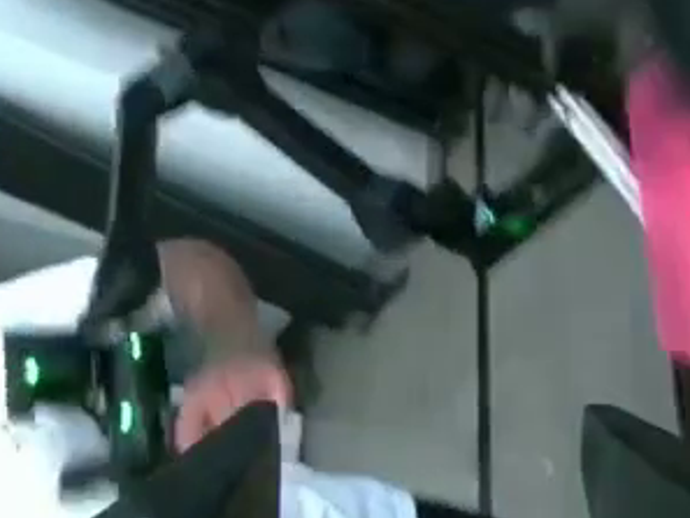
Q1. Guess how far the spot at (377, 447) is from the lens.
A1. 3.011 m

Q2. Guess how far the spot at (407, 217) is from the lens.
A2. 0.806 m

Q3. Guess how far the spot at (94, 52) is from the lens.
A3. 2.844 m

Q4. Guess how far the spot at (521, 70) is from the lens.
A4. 0.617 m

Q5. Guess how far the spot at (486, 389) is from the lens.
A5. 2.394 m

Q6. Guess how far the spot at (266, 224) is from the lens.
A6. 3.495 m

